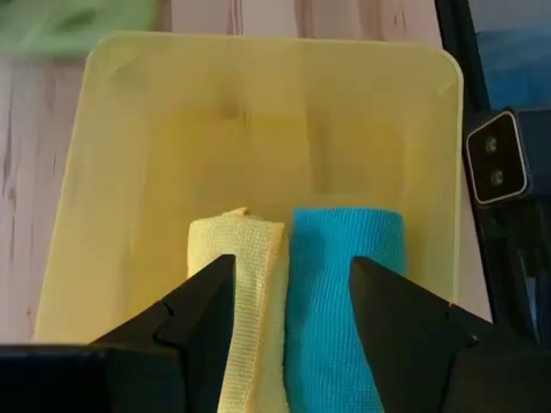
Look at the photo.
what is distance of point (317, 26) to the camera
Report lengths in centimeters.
25.9 cm
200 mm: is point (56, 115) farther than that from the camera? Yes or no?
yes
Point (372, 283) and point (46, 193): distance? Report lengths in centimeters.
24.0 cm
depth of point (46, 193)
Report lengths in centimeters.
24.7 cm
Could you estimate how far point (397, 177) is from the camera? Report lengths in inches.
9.2 in
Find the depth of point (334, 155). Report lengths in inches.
9.4 in
